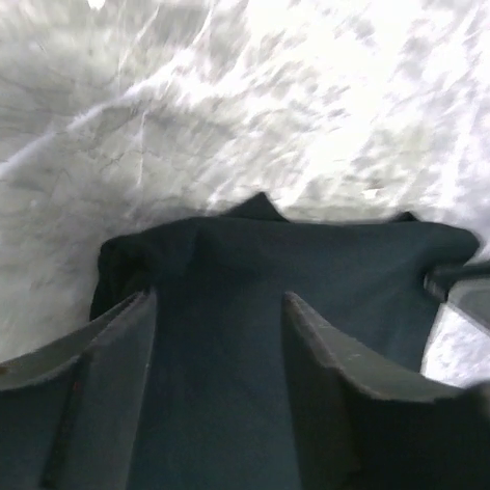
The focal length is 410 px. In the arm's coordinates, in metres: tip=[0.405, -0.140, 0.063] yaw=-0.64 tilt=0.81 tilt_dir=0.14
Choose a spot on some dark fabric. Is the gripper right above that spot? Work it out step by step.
Dark fabric: at (215, 436)
Going straight down, the gripper lands at: (177, 274)
Error right in the picture ≈ 0.020 m
Error up in the picture ≈ -0.100 m
Picture right, in the arm's axes = (cos(yaw), sin(yaw)) = (cos(-0.64), sin(-0.64)) = (0.802, -0.597)
Picture up, in the arm's axes = (-sin(yaw), cos(yaw)) = (0.597, 0.802)
Move = error right · picture right + error up · picture up = 0.020 · (0.802, -0.597) + (-0.100) · (0.597, 0.802) = (-0.044, -0.092) m
New position = tip + move = (0.405, -0.140) + (-0.044, -0.092) = (0.361, -0.232) m
Distance to move = √((-0.044)² + (-0.092)²) = 0.102 m
Lined up (within 0.02 m)? 0.102 ≥ 0.02, so no
